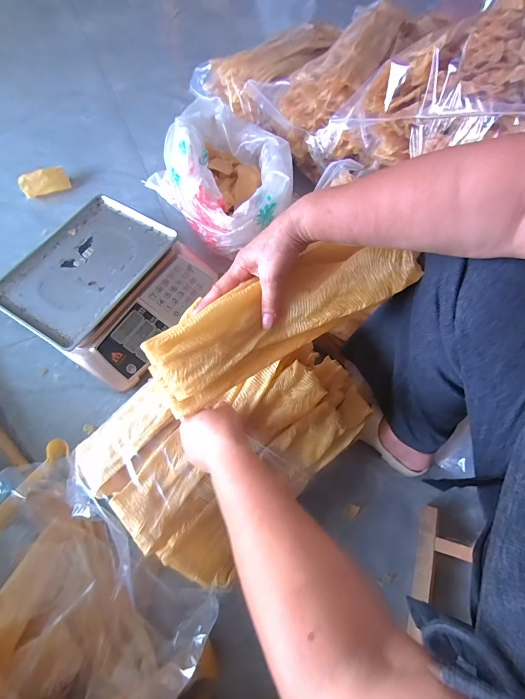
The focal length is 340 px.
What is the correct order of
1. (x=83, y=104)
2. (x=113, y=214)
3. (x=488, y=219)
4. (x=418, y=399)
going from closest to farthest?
(x=488, y=219) → (x=418, y=399) → (x=113, y=214) → (x=83, y=104)

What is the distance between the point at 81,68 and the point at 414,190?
4.764 feet

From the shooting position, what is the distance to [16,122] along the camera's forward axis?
105.1 cm

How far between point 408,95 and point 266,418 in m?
0.674

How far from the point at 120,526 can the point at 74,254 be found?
22.26 inches

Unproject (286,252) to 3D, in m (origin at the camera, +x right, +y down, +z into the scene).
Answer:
(0.026, -0.104, 0.361)

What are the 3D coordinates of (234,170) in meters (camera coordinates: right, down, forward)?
(-0.073, -0.473, 0.889)

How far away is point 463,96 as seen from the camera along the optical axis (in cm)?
58.8

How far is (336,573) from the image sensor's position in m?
0.240

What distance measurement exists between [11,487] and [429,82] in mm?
1000

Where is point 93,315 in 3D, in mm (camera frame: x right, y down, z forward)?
(-331, -67, 661)

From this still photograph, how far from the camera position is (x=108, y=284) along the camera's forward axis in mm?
691

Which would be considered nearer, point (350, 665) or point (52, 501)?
point (350, 665)

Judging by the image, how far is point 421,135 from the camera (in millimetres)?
657

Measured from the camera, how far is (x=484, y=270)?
0.323 meters

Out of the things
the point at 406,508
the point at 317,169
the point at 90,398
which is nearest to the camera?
the point at 406,508

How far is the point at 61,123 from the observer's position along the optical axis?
3.432ft

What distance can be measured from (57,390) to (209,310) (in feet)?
1.671

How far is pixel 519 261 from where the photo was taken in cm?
30.2

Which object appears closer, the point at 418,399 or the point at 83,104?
the point at 418,399

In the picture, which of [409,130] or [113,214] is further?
[113,214]

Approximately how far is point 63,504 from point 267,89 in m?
0.902

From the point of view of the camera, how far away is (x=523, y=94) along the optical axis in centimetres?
57.6
